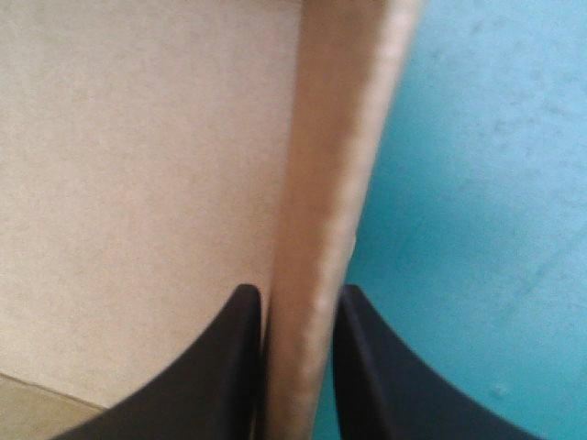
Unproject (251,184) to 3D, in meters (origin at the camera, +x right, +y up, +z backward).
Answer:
(-0.015, 0.005, -0.164)

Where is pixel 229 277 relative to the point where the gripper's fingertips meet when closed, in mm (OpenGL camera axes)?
(-25, 2, -49)

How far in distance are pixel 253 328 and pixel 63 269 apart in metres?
0.12

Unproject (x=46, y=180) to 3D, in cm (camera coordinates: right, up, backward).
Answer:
(-9.7, 0.7, -18.1)

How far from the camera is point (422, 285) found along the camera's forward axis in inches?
6.33

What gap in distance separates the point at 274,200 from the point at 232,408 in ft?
0.31

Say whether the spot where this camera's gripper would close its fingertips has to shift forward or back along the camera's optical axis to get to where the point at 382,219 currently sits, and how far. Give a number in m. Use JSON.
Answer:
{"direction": "forward", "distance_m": 0.037}

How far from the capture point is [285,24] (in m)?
0.15

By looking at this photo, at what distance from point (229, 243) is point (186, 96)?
55 mm

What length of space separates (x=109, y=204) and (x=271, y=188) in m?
0.07

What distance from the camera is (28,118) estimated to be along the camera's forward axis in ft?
0.58

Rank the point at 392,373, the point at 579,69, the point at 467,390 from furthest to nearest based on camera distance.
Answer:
the point at 467,390 > the point at 579,69 > the point at 392,373

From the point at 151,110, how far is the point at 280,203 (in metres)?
0.06

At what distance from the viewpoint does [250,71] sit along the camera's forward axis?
0.507 feet

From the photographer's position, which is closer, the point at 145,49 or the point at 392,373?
the point at 392,373

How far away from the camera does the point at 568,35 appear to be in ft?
0.45

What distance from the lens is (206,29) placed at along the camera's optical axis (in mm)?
154

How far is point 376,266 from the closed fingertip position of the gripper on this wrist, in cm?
5.0

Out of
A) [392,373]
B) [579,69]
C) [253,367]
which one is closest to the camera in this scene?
[392,373]

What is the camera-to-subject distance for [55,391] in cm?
19.9

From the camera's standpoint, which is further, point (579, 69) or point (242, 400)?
point (579, 69)

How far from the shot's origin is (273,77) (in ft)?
0.50

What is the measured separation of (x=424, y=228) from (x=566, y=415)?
3.25 inches

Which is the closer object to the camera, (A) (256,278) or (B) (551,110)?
(B) (551,110)

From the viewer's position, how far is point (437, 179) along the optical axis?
0.15m

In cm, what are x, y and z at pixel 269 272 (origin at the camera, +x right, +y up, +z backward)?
(-0.9, -2.7, -16.6)

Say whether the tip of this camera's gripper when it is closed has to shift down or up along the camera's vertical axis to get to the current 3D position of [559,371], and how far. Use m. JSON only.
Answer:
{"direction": "down", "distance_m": 0.027}
